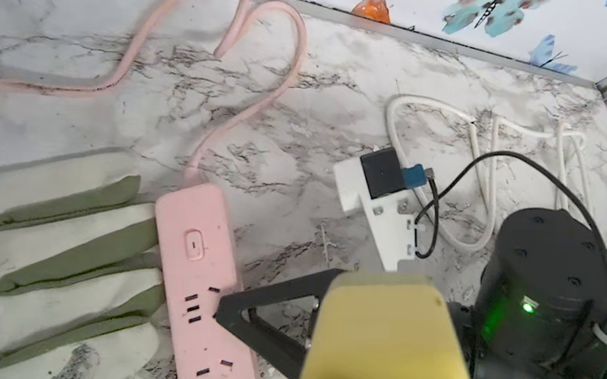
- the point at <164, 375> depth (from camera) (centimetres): 32.2
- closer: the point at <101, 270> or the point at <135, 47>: point at <101, 270>
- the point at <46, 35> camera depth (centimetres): 36.2
